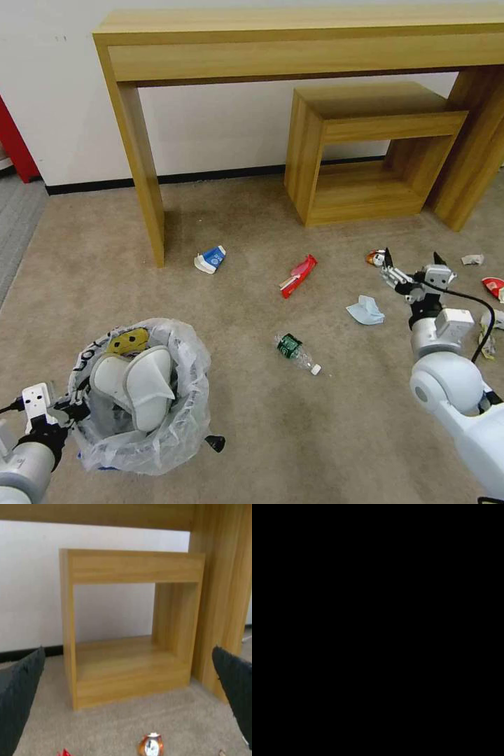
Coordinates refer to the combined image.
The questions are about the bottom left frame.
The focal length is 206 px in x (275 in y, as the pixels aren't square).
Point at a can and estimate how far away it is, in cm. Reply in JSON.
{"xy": [151, 746], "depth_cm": 68.3}
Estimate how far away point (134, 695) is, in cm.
95.4
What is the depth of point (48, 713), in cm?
85.5
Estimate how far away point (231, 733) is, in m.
0.79
